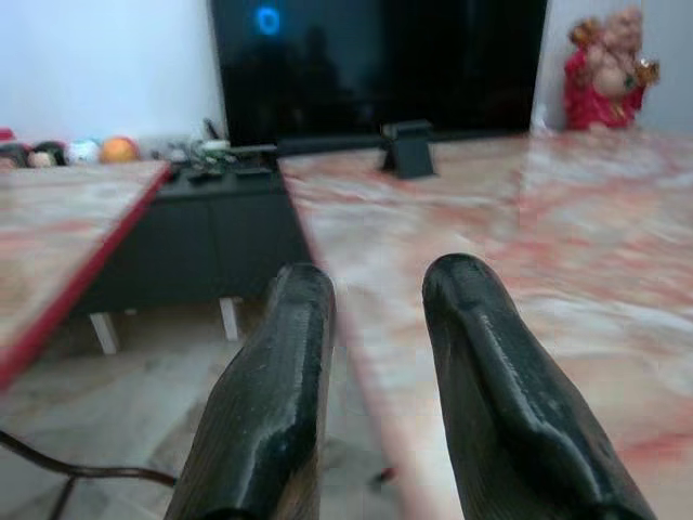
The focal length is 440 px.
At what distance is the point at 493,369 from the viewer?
0.065m

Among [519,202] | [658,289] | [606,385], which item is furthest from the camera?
[519,202]

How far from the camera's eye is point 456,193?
59.2 centimetres

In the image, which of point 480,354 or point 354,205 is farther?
point 354,205

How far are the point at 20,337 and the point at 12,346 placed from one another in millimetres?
11

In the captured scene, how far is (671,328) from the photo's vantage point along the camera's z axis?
0.299m

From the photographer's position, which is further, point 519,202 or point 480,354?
point 519,202

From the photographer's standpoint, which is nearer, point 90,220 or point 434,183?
point 90,220

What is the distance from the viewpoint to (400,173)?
2.171 feet

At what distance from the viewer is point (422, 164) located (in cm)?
67.6

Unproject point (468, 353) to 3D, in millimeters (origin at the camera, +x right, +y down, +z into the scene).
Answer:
(19, 15, 70)

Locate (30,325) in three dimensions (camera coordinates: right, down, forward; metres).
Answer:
(-0.255, 0.051, 0.346)

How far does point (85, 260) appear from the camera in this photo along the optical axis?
448 mm

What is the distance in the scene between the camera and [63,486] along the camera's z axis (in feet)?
3.279

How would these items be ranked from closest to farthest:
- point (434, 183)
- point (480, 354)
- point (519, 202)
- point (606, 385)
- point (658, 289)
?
point (480, 354) → point (606, 385) → point (658, 289) → point (519, 202) → point (434, 183)

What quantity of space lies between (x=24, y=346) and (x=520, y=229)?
0.463m

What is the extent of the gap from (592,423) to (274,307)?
53mm

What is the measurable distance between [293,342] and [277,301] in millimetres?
15

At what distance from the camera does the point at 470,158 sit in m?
0.774

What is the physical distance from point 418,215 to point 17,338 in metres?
0.398

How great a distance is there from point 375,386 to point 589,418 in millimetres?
207

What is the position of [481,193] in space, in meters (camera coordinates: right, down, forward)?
(0.174, -0.091, 0.587)

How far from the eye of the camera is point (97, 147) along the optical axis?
4.592 feet
